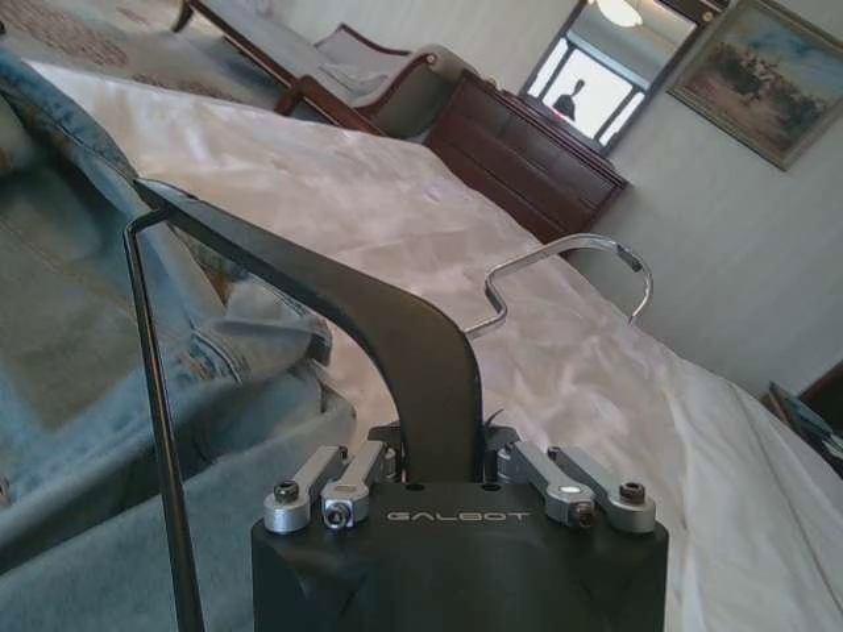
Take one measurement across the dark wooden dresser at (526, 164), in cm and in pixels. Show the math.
Actual size ~ 111.3 cm
Edge pixels: (448, 105), (597, 218)
Apparent size = sqrt((597 - 448)**2 + (218 - 105)**2) = 187 px
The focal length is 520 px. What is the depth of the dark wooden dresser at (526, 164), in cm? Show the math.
Distance = focal length * actual size / apparent size = 520 * 111.3 / 187 = 309.5 cm
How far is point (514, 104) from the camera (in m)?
2.956
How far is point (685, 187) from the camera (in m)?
3.094
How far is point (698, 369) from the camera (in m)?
1.425
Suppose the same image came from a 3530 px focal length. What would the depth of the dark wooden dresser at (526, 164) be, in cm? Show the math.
Distance = focal length * actual size / apparent size = 3530 * 111.3 / 187 = 2101.0 cm
